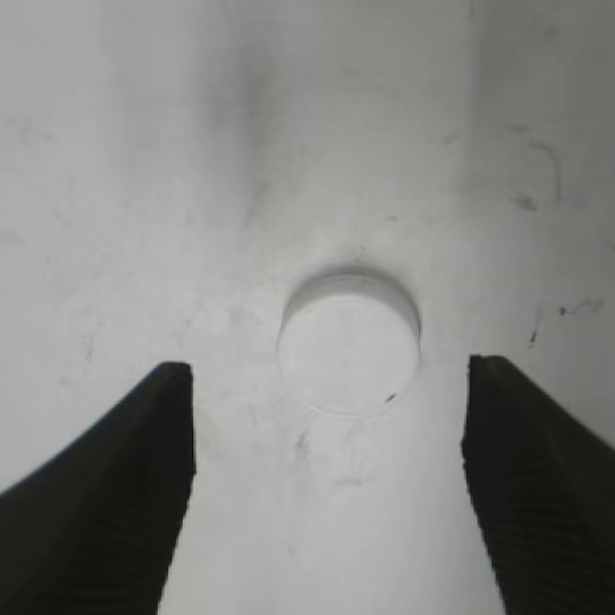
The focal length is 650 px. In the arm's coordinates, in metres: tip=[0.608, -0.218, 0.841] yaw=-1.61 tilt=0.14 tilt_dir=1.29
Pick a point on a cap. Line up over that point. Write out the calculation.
Cap: at (349, 343)
Going straight down, the gripper lands at: (353, 295)
Offset right in the picture ≈ 0.000 m
Offset up in the picture ≈ -0.013 m
Picture right, in the arm's axes = (cos(yaw), sin(yaw)) = (cos(-1.61), sin(-1.61)) = (-0.039, -0.999)
Picture up, in the arm's axes = (-sin(yaw), cos(yaw)) = (0.999, -0.039)
Move = offset right * picture right + offset up * picture up = 0.000 * (-0.039, -0.999) + (-0.013) * (0.999, -0.039) = (-0.013, 0.001) m
Target = tip + move = (0.608, -0.218) + (-0.013, 0.001) = (0.595, -0.217) m
Length of the move = sqrt((-0.013)^2 + 0.001^2) = 0.013 m
Lined up before the move (within 0.02 m)? 0.013 < 0.02, so yes
